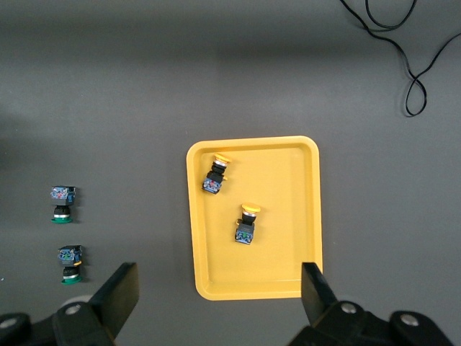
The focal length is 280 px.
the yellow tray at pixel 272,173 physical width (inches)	10.5
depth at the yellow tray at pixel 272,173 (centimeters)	58.4
